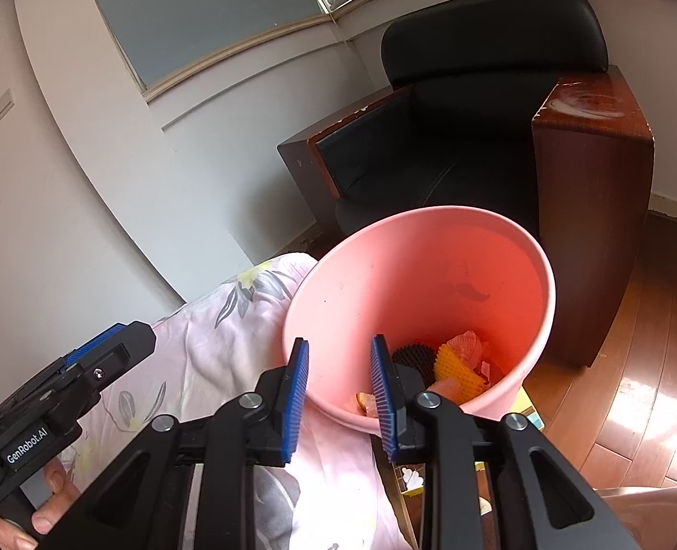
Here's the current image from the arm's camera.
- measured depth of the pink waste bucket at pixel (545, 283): 17 cm
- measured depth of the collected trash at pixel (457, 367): 29 cm
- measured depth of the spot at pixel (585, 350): 45 cm
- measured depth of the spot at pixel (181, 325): 39 cm
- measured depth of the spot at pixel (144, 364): 37 cm
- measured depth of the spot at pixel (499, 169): 58 cm
